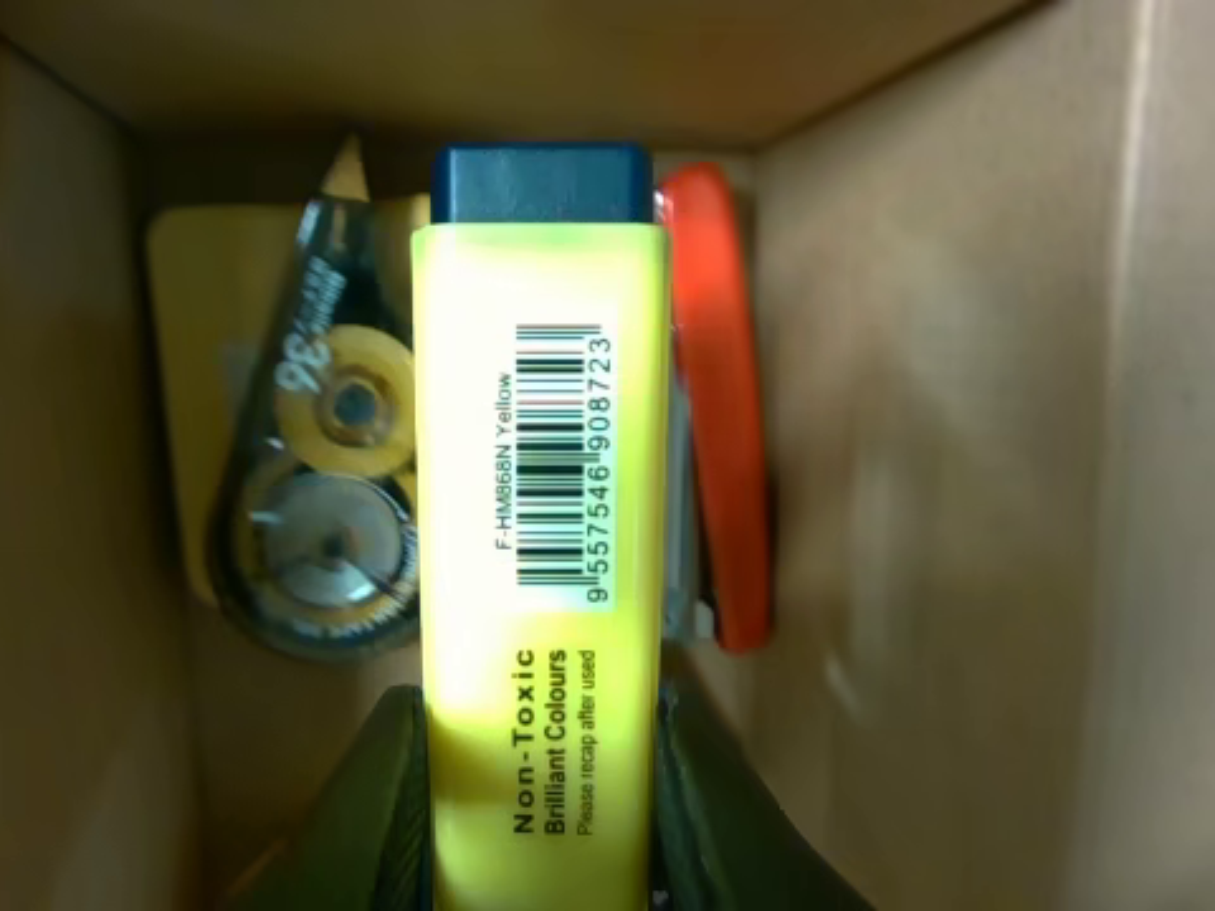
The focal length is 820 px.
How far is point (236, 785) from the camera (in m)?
0.19
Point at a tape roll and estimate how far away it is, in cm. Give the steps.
Pixel: (342, 418)
Edges: (345, 325), (345, 474)
Apparent span = 474 - 325 = 149 px
Real span ≈ 2.8 cm
Distance = focal length · real span / apparent span = 820 · 2.8 / 149 = 15.4 cm
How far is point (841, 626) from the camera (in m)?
0.15
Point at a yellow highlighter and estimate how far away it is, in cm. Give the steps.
Pixel: (540, 254)
Edges: (421, 530), (661, 525)
Apparent span = √((661 - 421)² + (530 - 525)²) = 240 px
Real span ≈ 2.3 cm
Distance = focal length · real span / apparent span = 820 · 2.3 / 240 = 7.9 cm
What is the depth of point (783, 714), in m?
0.18
